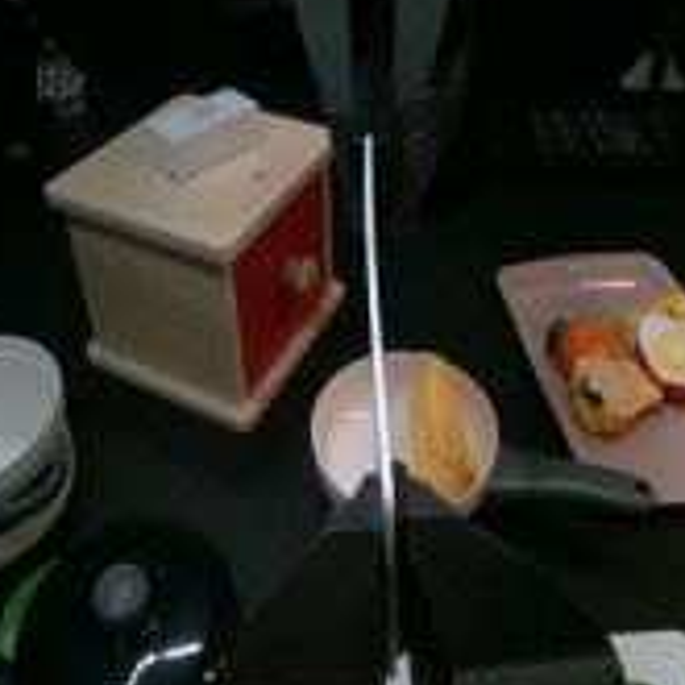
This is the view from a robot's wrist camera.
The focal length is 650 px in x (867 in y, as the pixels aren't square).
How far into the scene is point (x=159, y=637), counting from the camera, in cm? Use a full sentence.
From the viewpoint of this photo, point (x=159, y=637) is 31.9 centimeters away.
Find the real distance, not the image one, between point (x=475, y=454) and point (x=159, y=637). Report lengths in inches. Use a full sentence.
Point (x=159, y=637) lies at a distance from point (x=475, y=454) of about 7.7 inches.
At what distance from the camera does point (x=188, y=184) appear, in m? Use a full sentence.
Point (x=188, y=184) sits 0.440 meters from the camera.
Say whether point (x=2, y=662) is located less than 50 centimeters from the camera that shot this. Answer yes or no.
yes
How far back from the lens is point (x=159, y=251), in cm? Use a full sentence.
In this image, the depth of point (x=159, y=251) is roughly 42.3 centimeters.
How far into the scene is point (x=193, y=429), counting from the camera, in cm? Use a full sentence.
In camera coordinates, point (x=193, y=429) has a depth of 45.7 centimeters.
